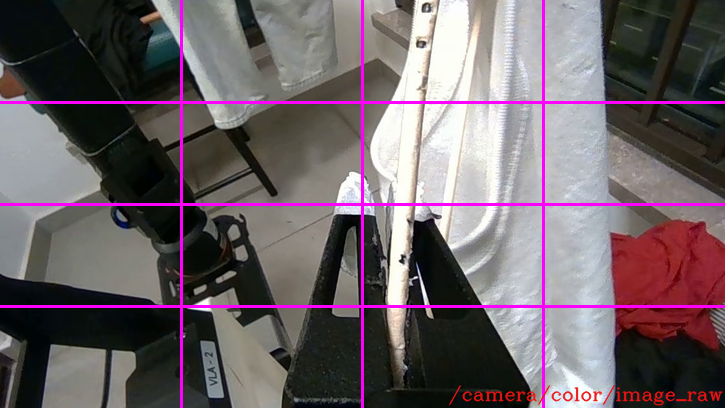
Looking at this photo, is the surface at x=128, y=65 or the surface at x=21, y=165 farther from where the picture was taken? surface at x=21, y=165
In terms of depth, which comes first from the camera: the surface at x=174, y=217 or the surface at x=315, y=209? surface at x=174, y=217
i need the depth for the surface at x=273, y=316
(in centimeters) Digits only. 54.5
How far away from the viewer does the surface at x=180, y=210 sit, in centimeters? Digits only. 53.4
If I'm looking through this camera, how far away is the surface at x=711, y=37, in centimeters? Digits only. 68.3
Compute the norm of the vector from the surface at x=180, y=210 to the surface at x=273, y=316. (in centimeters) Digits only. 18.4
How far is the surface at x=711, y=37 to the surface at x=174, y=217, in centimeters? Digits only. 85.8
